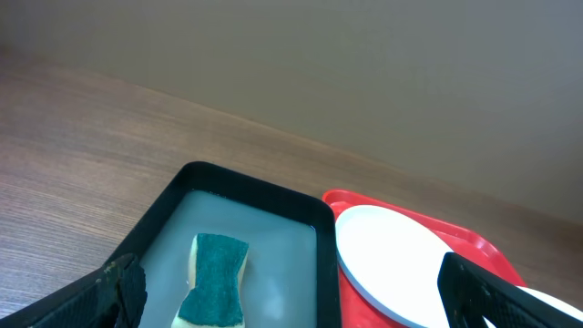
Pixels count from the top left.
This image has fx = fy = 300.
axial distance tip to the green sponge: 8.0 centimetres
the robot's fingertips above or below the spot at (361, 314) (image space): Above
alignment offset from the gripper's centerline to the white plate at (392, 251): Right: 13.5 centimetres, down: 20.6 centimetres
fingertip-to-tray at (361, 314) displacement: Right: 7.0 centimetres, down: 19.3 centimetres, forward: 12.8 centimetres
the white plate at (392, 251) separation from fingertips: 34.0 centimetres
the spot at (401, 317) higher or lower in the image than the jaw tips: Lower
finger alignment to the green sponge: Left: 6.0 centimetres, down: 12.3 centimetres
